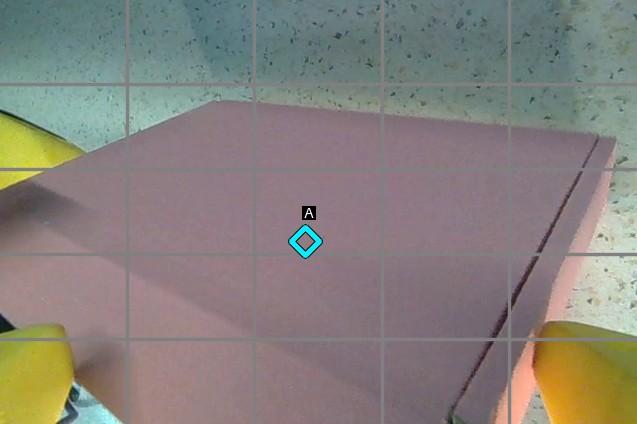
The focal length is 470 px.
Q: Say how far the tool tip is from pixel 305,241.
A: 1.9 inches
